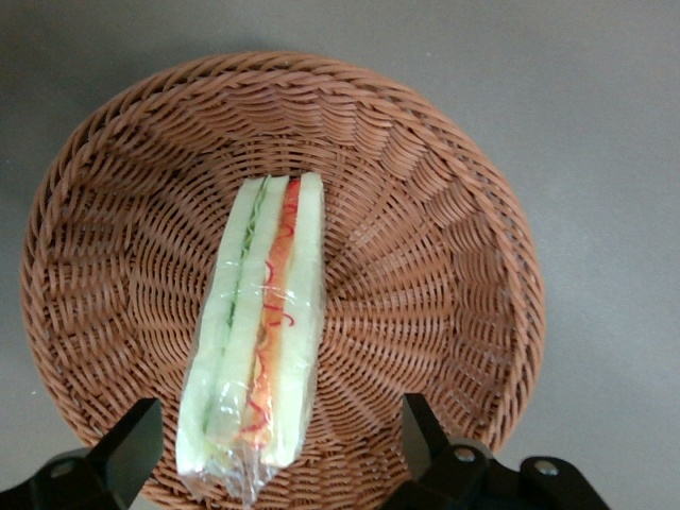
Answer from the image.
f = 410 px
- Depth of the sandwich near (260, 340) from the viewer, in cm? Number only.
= 17.9
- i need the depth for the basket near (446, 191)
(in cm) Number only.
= 22.0
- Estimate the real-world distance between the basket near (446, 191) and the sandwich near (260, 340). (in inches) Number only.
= 4.8
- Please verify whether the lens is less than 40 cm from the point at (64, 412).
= yes
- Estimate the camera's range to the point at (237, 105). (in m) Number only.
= 0.214
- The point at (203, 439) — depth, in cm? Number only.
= 16.2
